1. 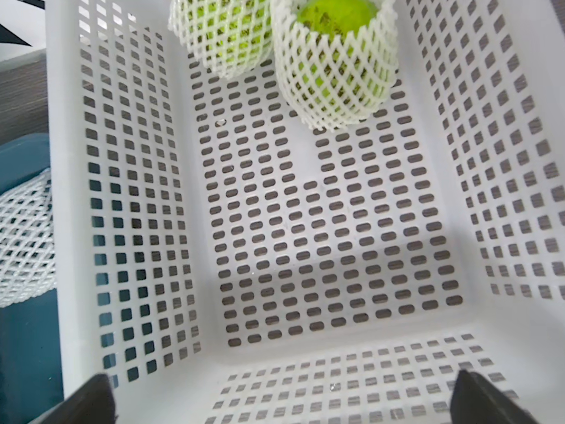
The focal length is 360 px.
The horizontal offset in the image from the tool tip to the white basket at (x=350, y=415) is 29 mm right.
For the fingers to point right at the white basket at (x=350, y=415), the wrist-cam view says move down.
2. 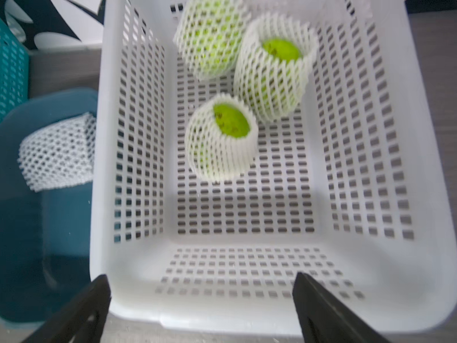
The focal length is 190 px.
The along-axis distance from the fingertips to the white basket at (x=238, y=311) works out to 20 mm.
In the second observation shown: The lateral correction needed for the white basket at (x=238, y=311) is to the right.
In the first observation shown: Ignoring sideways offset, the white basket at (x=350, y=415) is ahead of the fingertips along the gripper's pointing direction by 49 mm.
